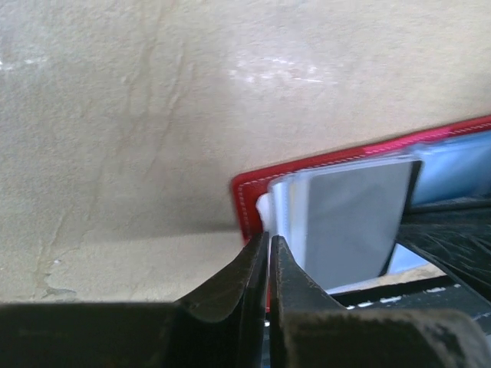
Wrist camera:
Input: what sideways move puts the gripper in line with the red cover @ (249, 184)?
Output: Left by 0.7 centimetres
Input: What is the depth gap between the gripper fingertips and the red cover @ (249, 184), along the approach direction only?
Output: Approx. 1.0 centimetres
